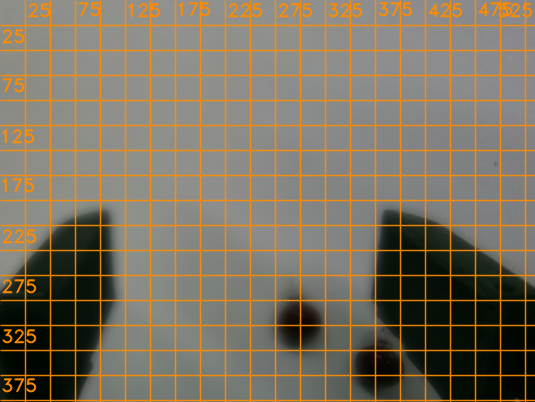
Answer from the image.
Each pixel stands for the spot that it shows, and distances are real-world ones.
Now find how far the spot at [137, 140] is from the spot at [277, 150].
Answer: I'd say 5.2 cm.
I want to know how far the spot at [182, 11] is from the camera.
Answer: Depth: 20.2 cm.
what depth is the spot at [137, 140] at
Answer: 16.1 cm.
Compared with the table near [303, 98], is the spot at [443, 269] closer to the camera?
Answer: Yes
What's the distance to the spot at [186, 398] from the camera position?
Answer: Estimated at 11.3 cm.
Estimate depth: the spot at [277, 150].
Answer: 15.6 cm.
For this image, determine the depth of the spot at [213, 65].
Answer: About 18.1 cm from the camera.
